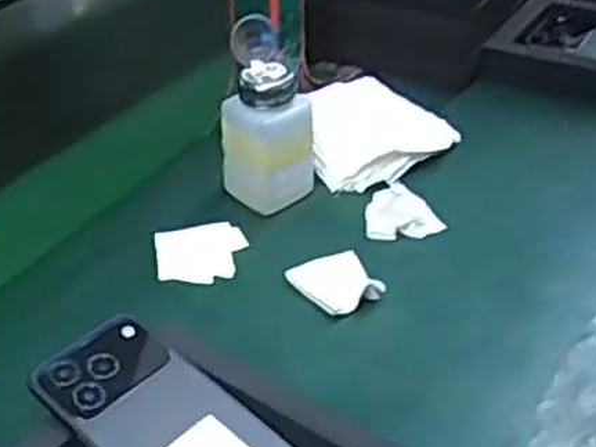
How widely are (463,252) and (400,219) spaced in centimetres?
5.1

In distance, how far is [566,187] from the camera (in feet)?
2.19

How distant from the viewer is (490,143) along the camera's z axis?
0.72 meters

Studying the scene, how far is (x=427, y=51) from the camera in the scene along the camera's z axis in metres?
0.79

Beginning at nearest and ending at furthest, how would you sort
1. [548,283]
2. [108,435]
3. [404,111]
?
[108,435] < [548,283] < [404,111]

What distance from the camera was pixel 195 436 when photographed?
0.45m

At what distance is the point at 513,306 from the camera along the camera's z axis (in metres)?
0.58

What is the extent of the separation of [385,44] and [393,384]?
14.96 inches

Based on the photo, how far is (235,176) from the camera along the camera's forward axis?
2.167 ft

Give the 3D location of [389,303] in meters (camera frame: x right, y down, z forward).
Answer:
(0.058, 0.053, 0.584)

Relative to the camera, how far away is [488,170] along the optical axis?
2.263 feet

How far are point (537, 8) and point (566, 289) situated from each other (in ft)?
1.19

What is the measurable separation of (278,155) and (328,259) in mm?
84

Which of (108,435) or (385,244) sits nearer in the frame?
(108,435)

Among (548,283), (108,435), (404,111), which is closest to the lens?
(108,435)

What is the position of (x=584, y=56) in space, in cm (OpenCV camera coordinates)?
(24.5, -14.3, 81.5)

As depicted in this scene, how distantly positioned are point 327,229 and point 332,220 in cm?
1.1

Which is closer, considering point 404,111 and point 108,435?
point 108,435

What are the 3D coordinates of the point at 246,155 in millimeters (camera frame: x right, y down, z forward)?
(-38, -48, 645)

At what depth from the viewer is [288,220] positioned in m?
0.66

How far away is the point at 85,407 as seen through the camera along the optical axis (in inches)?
17.82

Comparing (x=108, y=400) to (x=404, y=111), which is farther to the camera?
(x=404, y=111)

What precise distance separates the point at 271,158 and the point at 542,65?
0.987 feet
